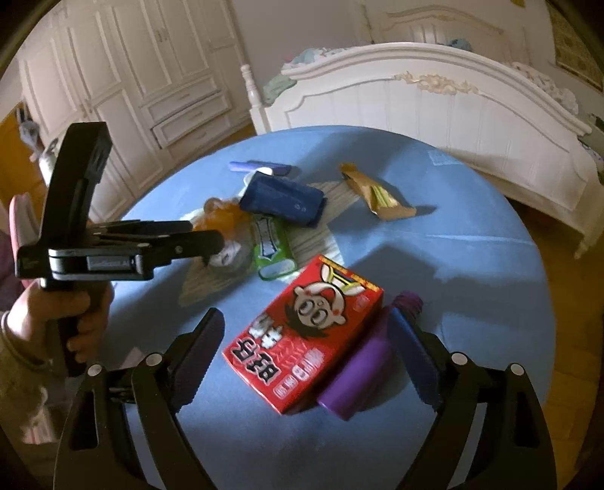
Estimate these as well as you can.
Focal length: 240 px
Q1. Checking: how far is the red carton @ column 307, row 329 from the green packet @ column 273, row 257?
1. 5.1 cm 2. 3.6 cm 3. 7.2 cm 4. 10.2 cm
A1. 3

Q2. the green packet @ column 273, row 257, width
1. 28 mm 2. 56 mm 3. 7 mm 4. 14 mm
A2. 1

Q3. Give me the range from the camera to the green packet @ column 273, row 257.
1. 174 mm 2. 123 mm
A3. 1

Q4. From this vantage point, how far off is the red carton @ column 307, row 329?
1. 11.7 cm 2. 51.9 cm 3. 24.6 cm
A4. 1

